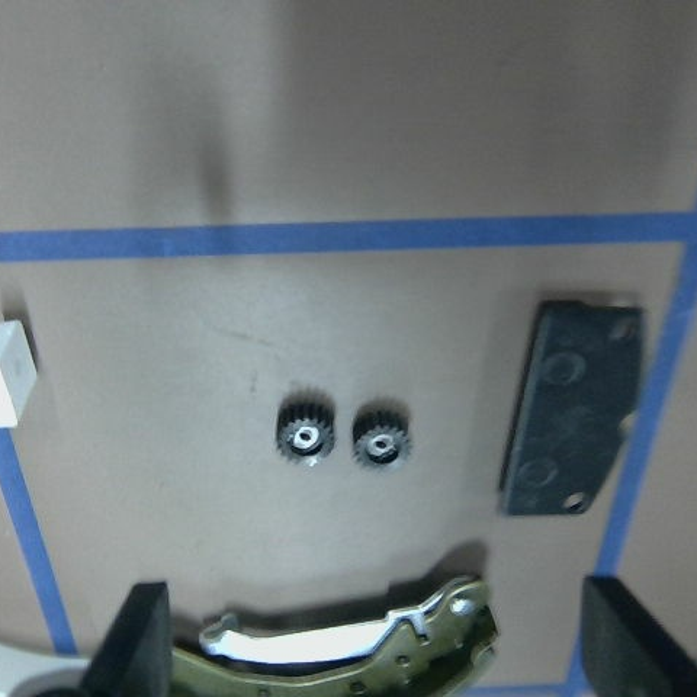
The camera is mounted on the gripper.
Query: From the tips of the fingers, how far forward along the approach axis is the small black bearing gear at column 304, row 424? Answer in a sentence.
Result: The remaining forward travel before the fingers are even with the small black bearing gear at column 304, row 424 is 3.3 inches.
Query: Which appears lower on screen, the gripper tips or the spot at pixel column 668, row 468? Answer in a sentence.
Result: In the image, the gripper tips appear lower than the spot at pixel column 668, row 468.
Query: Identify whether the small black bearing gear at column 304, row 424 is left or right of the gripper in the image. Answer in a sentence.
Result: To reach the small black bearing gear at column 304, row 424, the hand has to go left.
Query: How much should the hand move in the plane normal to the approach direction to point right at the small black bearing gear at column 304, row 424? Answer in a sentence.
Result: To line the gripper up with the small black bearing gear at column 304, row 424 in its own frame, it should move 0.7 inches to the left and 0.9 inches up.
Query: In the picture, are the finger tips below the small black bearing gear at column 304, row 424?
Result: Yes.
